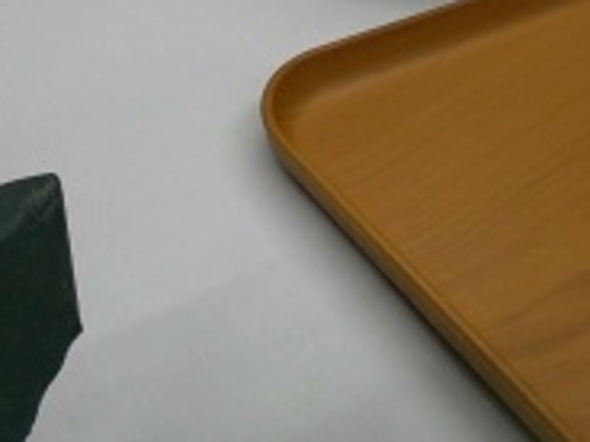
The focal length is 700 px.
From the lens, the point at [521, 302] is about 0.167 m away.
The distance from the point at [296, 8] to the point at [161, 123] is 0.082 m.
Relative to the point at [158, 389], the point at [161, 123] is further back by 0.066 m.
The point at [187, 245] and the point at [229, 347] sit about 0.034 m from each other.
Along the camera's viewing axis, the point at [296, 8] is 0.267 m out.
